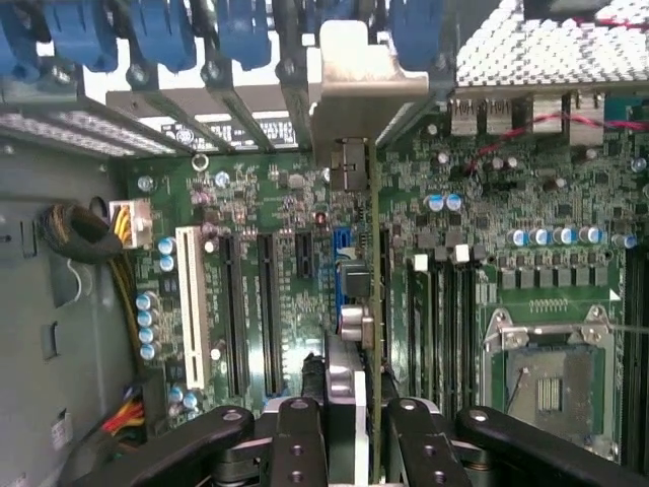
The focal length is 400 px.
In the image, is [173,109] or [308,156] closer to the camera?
[173,109]

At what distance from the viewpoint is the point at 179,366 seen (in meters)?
0.220

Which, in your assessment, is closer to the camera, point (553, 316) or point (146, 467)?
point (146, 467)

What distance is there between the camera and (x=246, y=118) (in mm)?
144

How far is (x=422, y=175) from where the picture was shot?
217 mm

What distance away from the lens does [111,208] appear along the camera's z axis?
19.3cm

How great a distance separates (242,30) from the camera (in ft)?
0.310

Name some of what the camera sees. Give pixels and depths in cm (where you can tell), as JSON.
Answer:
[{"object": "green motherboard", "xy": [255, 203], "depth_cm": 21.7}, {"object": "square metal processor socket", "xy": [553, 380], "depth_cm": 22.6}, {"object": "gpu", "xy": [374, 264]}]

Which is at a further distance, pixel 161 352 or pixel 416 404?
pixel 161 352

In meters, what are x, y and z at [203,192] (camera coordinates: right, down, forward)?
(-0.065, -0.030, 0.216)

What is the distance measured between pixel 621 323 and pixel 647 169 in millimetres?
87

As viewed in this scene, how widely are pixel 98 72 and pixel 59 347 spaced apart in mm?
120

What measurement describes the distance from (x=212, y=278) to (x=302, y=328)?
0.187 ft

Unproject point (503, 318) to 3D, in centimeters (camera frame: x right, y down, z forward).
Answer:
(10.2, 3.9, 22.4)

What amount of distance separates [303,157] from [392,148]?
0.049 meters

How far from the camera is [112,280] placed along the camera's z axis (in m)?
0.211

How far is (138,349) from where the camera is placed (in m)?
0.221

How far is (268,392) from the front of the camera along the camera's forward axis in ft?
0.727
